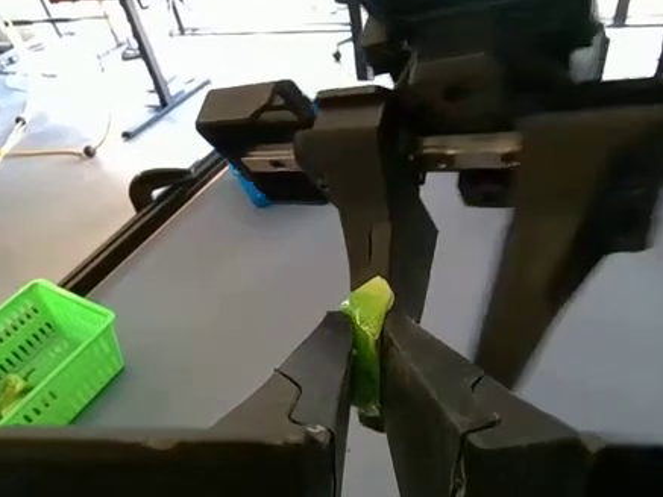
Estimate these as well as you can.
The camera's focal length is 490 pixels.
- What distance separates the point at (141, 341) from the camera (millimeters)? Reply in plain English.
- Roughly 426 mm from the viewpoint.
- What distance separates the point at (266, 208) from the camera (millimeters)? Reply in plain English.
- Roughly 550 mm from the viewpoint.
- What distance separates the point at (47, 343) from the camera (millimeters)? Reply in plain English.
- Roughly 434 mm from the viewpoint.
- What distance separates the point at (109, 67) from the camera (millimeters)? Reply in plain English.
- Roughly 3928 mm from the viewpoint.
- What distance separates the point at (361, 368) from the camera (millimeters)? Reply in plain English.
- Roughly 103 mm from the viewpoint.
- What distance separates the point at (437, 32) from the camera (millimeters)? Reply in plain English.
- Roughly 133 mm from the viewpoint.
